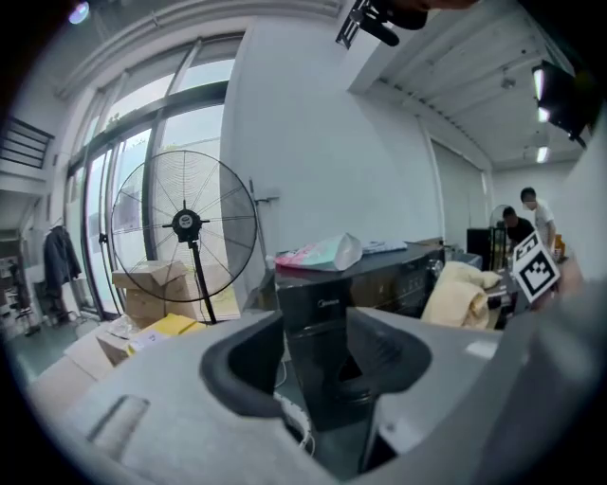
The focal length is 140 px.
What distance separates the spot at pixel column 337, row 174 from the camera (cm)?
108 cm
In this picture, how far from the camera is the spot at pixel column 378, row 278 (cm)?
32 cm
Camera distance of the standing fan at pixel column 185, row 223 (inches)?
23 in
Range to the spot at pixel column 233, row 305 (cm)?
132 cm
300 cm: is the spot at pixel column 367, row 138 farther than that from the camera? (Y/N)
N
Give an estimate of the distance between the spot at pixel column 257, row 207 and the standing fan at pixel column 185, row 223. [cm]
48 cm
